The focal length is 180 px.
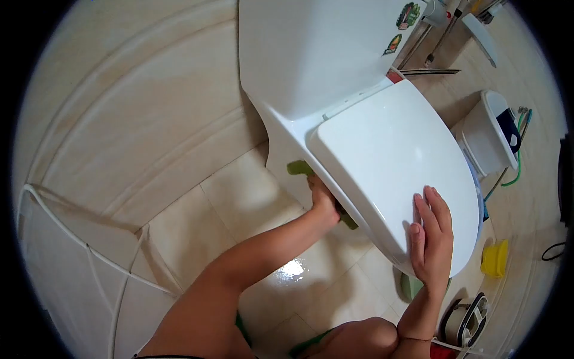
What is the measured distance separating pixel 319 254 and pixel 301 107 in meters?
0.502

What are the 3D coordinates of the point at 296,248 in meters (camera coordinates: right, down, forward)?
(0.008, 0.120, 0.313)

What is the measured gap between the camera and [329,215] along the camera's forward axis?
1.116 ft

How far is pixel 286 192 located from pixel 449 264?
55.9 cm

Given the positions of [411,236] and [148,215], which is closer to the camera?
[411,236]

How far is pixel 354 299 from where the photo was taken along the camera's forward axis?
585mm

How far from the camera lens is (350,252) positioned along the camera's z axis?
0.640m

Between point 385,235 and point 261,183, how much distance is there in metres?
0.494

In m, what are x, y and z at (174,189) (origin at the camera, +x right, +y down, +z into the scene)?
(-0.403, 0.031, 0.533)

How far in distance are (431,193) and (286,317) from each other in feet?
1.955

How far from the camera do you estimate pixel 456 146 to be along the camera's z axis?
0.320 metres

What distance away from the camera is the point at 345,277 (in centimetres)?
61.3

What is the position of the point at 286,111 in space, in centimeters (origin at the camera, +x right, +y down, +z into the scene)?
(-1.0, -11.9, 29.9)

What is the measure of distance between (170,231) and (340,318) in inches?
28.23

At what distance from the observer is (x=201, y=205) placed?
0.598 m

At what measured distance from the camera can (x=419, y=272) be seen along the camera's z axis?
0.200 meters

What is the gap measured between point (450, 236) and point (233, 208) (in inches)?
24.26

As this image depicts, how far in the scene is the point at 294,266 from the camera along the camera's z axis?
577 millimetres

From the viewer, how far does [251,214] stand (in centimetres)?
62.1
